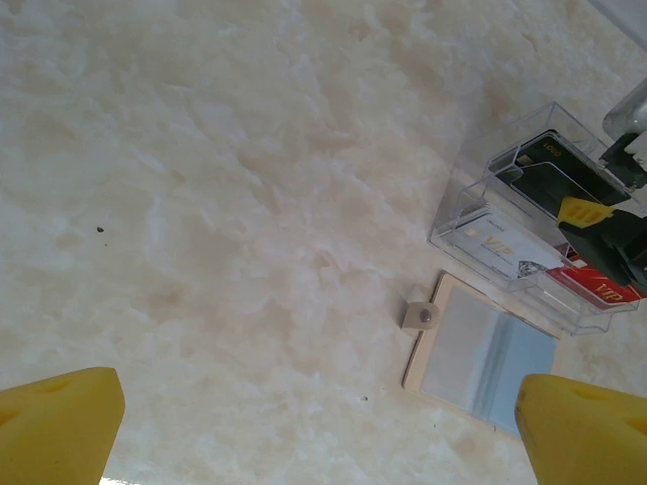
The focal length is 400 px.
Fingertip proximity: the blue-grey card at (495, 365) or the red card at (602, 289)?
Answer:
the blue-grey card
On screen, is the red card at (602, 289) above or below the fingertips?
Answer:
above
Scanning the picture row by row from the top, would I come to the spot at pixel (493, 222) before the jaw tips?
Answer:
yes
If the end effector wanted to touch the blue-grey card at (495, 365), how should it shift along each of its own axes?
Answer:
right 154 mm, down 173 mm and forward 197 mm
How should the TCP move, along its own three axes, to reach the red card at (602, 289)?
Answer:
right 257 mm, down 121 mm and forward 237 mm
